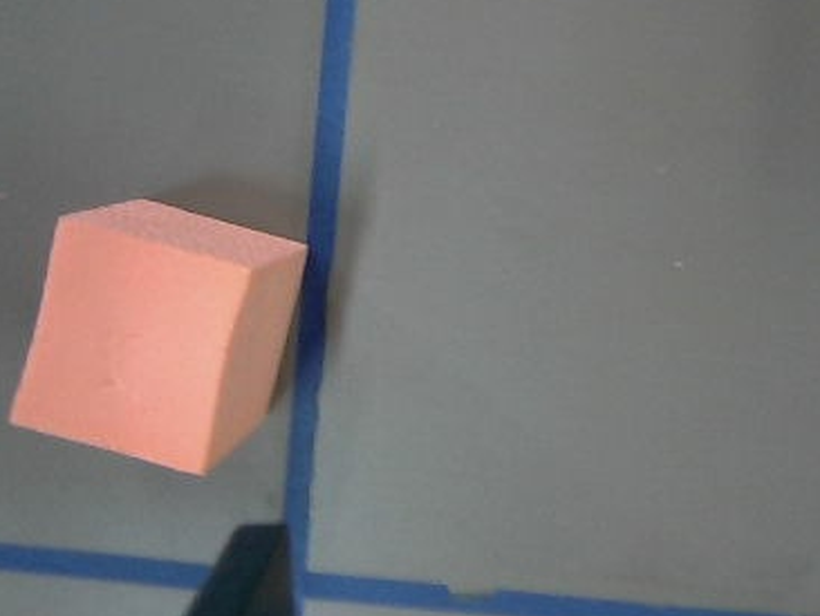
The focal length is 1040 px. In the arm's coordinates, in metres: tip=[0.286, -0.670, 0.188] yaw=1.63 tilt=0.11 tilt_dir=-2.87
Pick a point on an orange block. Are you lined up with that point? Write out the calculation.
Orange block: pixel (157, 334)
Spot straight below the gripper: (579, 340)
Error right in the picture ≈ -0.120 m
Error up in the picture ≈ 0.013 m
Picture right, in the arm's axes = (cos(yaw), sin(yaw)) = (cos(1.63), sin(1.63)) = (-0.059, 0.998)
Picture up, in the arm's axes = (-sin(yaw), cos(yaw)) = (-0.998, -0.059)
Move = error right × picture right + error up × picture up = -0.120 × (-0.059, 0.998) + 0.013 × (-0.998, -0.059) = (-0.006, -0.121) m
Goal = tip + move = (0.286, -0.670) + (-0.006, -0.121) = (0.280, -0.791) m
Distance to move = √((-0.006)² + (-0.121)²) = 0.121 m
Lined up (within 0.02 m)? 0.121 ≥ 0.02, so no
